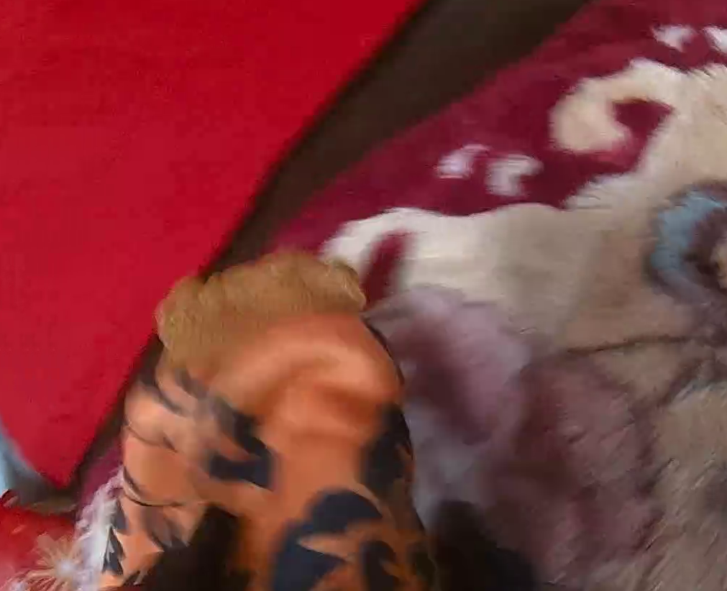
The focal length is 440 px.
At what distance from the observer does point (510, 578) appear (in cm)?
7.1

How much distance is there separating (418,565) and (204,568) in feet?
0.148

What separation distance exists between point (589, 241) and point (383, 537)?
94mm

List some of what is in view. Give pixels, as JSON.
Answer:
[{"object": "orange cloth", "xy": [325, 533]}]

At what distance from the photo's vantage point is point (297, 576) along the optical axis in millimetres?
67

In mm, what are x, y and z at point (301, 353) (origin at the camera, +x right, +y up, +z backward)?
(-12, -11, -85)

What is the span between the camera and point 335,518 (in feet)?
0.244

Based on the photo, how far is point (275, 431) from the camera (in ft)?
0.273

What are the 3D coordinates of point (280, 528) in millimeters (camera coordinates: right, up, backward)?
(-15, -44, -74)

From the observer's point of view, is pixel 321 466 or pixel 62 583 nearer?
pixel 321 466

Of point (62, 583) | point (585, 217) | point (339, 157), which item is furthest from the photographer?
point (62, 583)

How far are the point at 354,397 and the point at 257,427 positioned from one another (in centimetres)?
2.1

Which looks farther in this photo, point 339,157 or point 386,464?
point 339,157

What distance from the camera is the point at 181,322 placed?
9.9 cm

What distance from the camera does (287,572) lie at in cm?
6.8

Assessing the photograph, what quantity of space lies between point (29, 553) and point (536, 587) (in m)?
0.629

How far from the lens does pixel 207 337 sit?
9.3cm

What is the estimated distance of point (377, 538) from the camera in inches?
2.93
